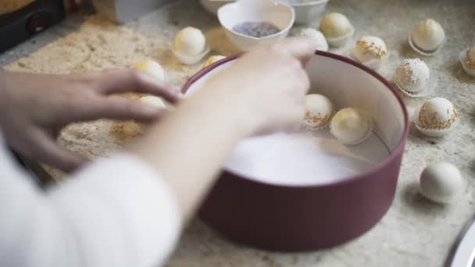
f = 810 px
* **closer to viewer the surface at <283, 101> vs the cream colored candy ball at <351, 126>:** The surface at <283, 101>.
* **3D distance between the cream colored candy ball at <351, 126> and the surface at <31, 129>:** 25.4 cm.
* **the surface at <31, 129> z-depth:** 52.6 cm.
